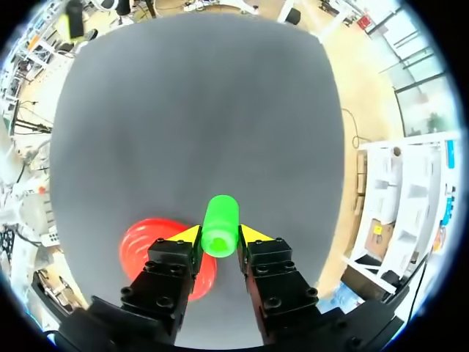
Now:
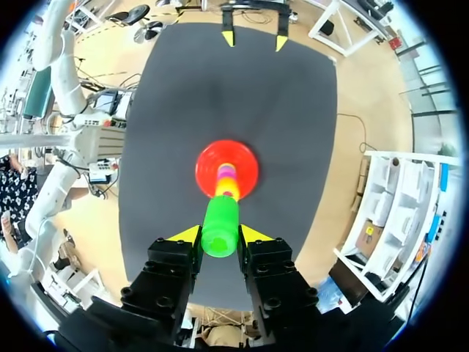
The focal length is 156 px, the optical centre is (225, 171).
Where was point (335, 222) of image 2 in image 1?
[338, 231]
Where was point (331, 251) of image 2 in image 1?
[339, 259]
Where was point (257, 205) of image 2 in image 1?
[227, 296]
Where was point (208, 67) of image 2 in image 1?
[110, 93]
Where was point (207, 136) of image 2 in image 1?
[122, 214]
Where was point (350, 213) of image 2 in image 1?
[354, 216]
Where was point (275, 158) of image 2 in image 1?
hidden
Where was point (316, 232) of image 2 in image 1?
hidden
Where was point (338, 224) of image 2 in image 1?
[342, 232]
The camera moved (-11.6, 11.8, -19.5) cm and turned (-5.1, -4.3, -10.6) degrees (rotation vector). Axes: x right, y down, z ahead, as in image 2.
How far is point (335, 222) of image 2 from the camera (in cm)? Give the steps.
Match in image 1: (338, 231)
Lens distortion: too large to triangulate
Depth by eye ≈ 120.1 cm
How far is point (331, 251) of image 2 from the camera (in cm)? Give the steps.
Match in image 1: (339, 259)
Lens distortion: too large to triangulate
Depth by eye ≈ 124.3 cm
